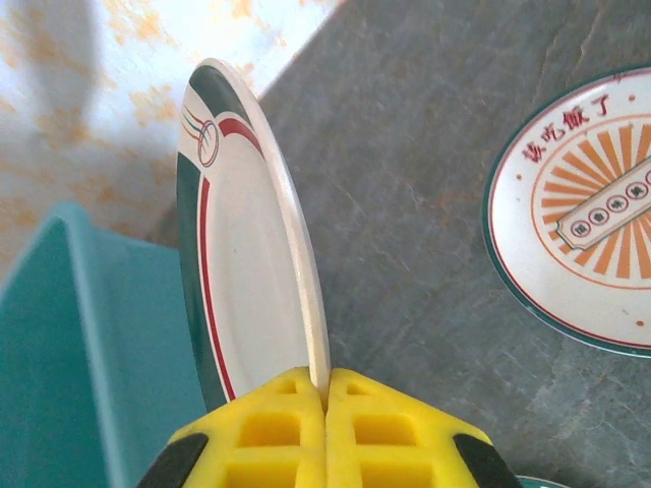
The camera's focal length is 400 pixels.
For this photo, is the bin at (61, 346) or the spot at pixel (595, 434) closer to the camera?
The spot at pixel (595, 434)

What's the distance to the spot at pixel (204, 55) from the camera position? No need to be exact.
42 cm

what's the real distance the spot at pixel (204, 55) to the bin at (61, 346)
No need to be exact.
35 cm

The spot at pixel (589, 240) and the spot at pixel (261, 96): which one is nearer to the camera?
The spot at pixel (589, 240)

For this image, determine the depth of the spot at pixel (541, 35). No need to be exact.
31 cm

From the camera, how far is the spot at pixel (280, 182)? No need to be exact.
9 cm

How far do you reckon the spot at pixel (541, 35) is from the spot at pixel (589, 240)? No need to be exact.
17 cm

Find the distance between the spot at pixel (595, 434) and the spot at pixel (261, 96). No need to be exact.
46 cm

